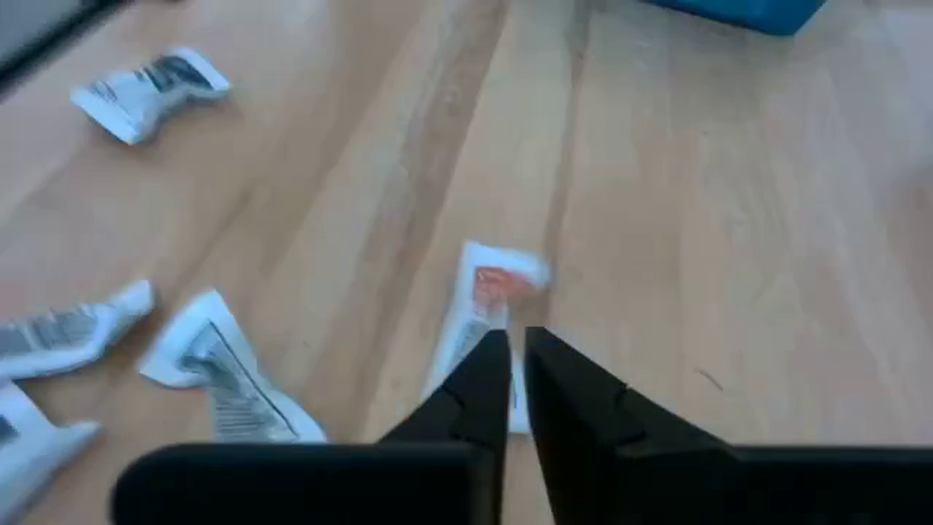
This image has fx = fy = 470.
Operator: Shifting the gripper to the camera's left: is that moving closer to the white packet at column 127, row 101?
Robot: Yes
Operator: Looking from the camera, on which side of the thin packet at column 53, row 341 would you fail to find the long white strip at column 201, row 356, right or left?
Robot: Left
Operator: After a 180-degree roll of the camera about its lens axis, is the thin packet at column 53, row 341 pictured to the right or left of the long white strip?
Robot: Right
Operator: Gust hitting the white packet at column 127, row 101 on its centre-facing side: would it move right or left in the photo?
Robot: Left
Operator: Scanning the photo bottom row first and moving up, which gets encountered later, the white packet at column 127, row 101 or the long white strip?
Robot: The white packet
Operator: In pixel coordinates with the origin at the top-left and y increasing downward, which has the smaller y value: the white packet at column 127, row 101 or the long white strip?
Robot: The white packet
